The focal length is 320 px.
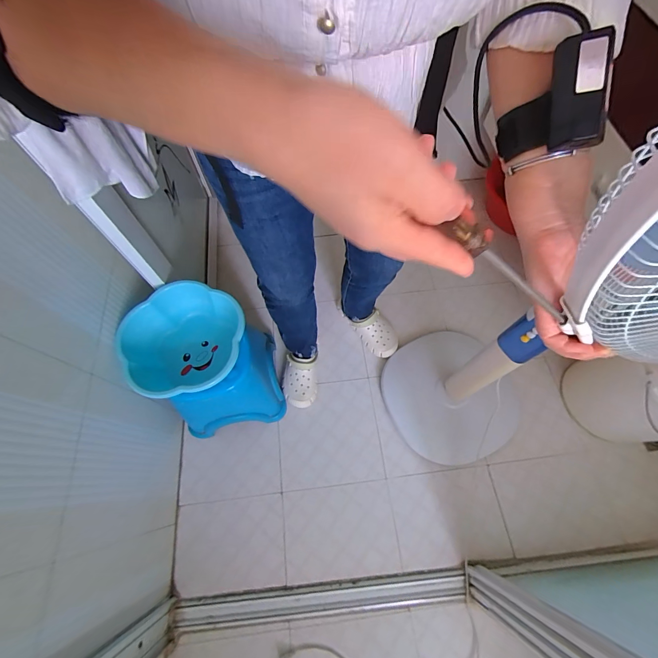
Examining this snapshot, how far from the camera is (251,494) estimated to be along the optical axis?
2.923 feet

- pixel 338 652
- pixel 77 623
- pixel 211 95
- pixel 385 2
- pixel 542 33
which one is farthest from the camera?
pixel 338 652

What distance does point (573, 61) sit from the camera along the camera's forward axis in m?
0.220

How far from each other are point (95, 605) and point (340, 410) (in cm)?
66.9

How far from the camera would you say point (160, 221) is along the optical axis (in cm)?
78.8

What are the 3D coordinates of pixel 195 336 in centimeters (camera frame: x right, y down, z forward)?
(-32.6, 1.8, 78.3)

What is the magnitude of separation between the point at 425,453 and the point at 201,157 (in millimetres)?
881

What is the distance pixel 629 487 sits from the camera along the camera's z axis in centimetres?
91.2

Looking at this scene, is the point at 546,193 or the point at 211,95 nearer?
the point at 211,95

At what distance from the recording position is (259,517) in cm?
87.3

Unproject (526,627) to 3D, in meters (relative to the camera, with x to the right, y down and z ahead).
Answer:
(0.351, 0.530, 0.571)

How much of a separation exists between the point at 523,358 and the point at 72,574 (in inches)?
34.30

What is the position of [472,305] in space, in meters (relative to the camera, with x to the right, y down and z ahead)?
(0.509, -0.083, 1.144)

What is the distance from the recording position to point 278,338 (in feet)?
3.607

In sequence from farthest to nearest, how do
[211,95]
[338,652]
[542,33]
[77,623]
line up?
[338,652] > [77,623] > [542,33] > [211,95]

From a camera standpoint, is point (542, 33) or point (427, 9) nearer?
point (427, 9)

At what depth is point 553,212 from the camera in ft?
0.912

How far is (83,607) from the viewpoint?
53.9 centimetres

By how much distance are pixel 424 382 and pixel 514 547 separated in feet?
1.561

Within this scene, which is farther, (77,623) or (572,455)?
(572,455)

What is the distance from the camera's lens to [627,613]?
0.591 meters

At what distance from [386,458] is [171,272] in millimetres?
774

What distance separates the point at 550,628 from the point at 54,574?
788 mm
